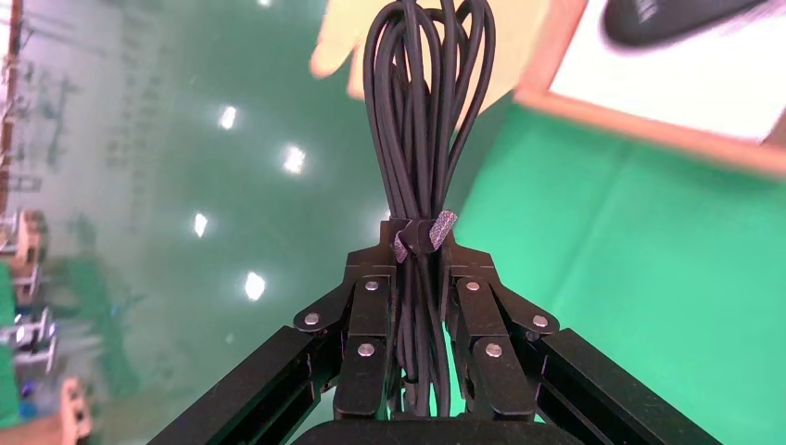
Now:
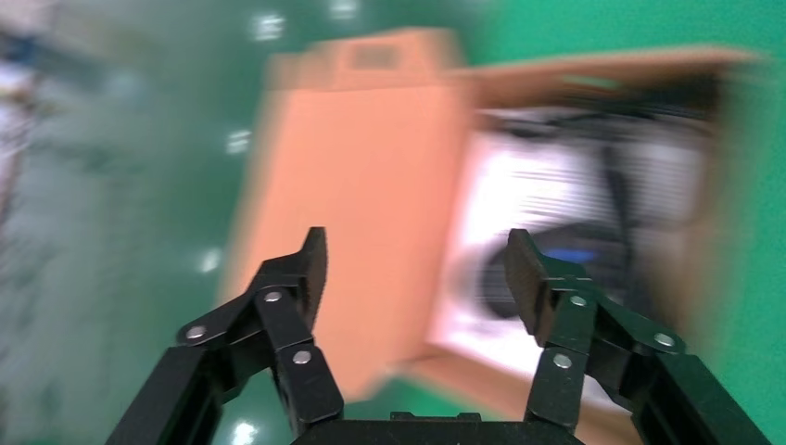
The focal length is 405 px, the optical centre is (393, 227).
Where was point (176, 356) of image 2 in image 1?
on the gripper
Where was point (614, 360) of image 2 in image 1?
on the gripper
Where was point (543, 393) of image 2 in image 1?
on the gripper
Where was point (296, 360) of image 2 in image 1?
on the gripper
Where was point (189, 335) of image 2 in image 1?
on the gripper
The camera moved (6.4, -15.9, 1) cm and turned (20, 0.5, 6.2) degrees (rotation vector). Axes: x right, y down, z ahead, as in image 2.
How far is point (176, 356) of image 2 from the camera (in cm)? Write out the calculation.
Match in image 1: it moves with the camera, so can't triangulate
Estimated depth ~ 9.5 cm
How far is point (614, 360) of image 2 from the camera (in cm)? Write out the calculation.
Match in image 1: it moves with the camera, so can't triangulate
Estimated depth ~ 11.1 cm
